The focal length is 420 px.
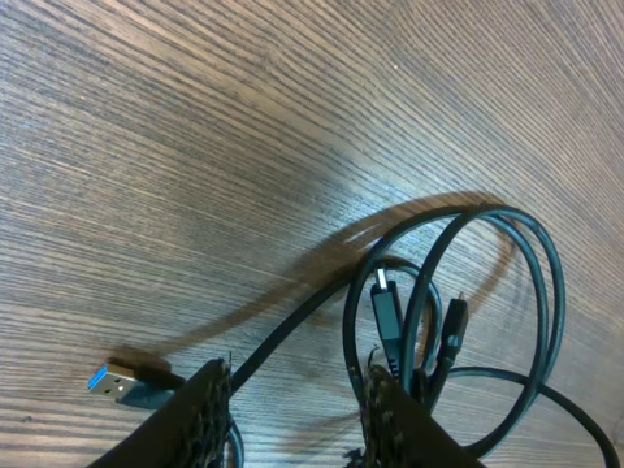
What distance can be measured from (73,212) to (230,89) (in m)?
0.064

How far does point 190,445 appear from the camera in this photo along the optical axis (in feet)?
0.218

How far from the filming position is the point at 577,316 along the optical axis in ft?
1.070

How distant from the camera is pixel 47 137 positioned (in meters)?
0.119

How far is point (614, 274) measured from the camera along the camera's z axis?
0.328 metres

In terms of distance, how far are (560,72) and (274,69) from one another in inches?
6.07

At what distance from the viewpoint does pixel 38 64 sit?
0.366 feet

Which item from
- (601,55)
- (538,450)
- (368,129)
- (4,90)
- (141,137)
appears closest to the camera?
(4,90)

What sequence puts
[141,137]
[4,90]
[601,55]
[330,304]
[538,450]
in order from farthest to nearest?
[538,450] → [601,55] → [330,304] → [141,137] → [4,90]

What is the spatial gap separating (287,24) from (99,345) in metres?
0.130

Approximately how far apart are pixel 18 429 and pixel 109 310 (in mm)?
56

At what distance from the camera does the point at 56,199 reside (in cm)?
12.6

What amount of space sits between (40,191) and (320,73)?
9.9 cm

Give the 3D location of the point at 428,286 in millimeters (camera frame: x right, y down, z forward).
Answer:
(56, 25, 203)

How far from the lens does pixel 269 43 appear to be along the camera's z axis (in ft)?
0.455

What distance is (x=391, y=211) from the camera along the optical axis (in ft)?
0.633

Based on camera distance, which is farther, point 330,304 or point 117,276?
point 330,304

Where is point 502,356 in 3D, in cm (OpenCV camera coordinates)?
(13.2, 8.5, 29.4)

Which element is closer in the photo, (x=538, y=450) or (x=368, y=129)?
(x=368, y=129)

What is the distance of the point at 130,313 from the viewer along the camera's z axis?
0.497 ft

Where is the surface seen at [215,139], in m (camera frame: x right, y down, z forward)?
(-0.033, -0.032, 0.142)

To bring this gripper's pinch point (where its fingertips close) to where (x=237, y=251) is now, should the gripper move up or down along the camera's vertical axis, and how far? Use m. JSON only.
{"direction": "up", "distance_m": 0.027}

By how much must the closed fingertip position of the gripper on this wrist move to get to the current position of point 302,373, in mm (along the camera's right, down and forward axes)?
(-1, 34, 111)

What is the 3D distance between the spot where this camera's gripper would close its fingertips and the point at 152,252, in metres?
0.079

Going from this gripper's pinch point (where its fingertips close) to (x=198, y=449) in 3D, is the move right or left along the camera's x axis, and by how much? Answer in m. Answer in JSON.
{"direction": "left", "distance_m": 0.016}

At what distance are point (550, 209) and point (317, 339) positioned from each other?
161 mm
